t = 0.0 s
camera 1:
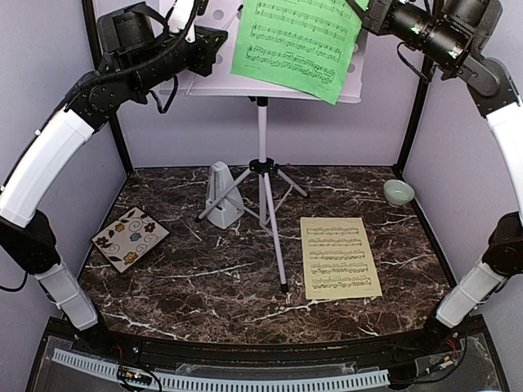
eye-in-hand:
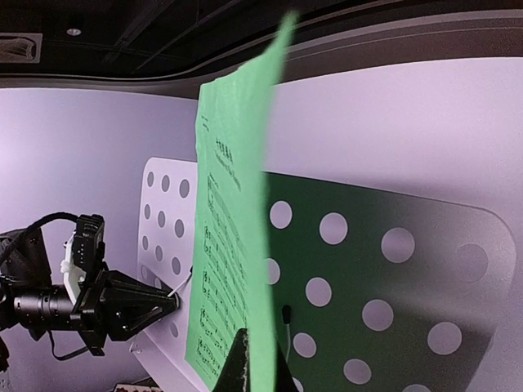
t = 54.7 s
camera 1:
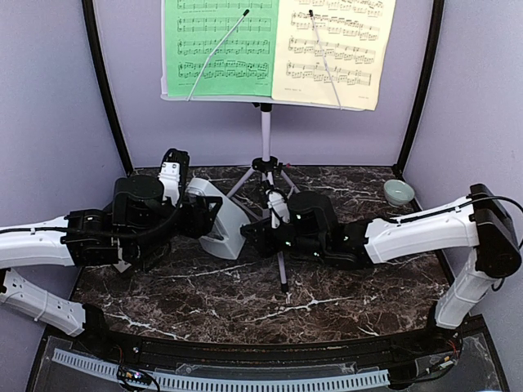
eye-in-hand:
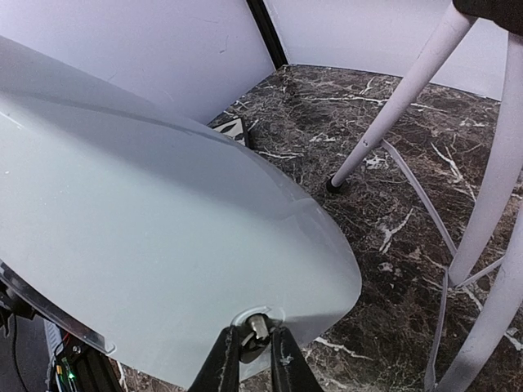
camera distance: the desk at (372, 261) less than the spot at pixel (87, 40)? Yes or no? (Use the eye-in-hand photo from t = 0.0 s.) Yes
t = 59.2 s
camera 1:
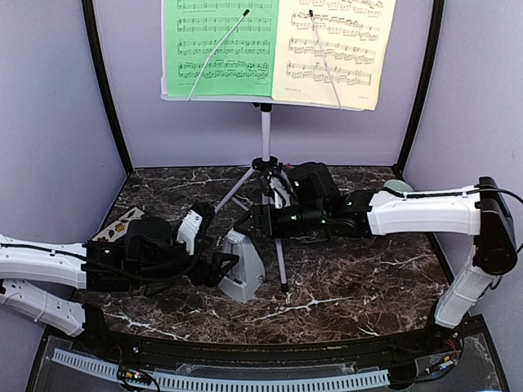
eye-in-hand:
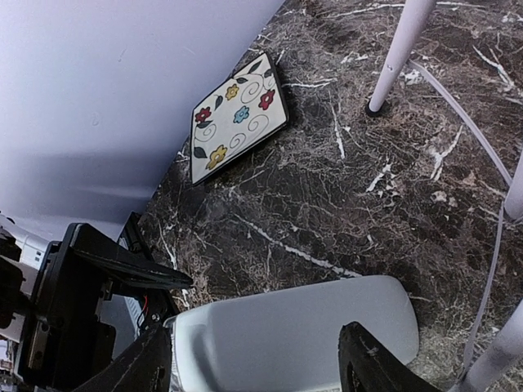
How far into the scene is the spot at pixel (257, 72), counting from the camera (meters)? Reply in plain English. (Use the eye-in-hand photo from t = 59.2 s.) The spot at pixel (257, 72) appears at a camera distance of 0.484 m.
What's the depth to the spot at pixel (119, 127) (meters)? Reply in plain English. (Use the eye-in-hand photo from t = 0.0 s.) Seen from the camera, the spot at pixel (119, 127) lies at a depth of 0.712 m.
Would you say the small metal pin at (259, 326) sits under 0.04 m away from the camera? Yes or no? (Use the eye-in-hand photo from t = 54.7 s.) No
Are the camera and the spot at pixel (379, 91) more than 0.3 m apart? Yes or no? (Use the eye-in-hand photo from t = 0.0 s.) Yes
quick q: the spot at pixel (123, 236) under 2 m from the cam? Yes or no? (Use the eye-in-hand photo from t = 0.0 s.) Yes
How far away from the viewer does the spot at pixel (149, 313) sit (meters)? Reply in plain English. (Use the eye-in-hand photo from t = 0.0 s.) The range from the camera to the spot at pixel (149, 313) is 0.278 m.
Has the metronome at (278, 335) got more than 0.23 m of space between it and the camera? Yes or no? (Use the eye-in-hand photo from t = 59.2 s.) No
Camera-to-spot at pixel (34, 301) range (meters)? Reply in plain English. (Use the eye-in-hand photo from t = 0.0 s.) The spot at pixel (34, 301) is at a depth of 0.232 m.
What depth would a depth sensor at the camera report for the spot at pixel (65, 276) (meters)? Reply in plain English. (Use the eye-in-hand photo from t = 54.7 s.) From where the picture was taken, the spot at pixel (65, 276) is about 0.068 m away.
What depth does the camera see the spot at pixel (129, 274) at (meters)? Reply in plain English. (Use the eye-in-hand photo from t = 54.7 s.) The distance between the lens and the spot at pixel (129, 274) is 0.073 m.
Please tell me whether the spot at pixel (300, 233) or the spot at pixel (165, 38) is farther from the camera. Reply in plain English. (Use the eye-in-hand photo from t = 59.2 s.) Comparing the spot at pixel (300, 233) with the spot at pixel (165, 38), the object at greater depth is the spot at pixel (165, 38).
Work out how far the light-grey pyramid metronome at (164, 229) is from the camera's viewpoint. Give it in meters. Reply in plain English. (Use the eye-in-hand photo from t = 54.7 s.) From where the picture was taken, the light-grey pyramid metronome at (164, 229) is about 0.070 m away.
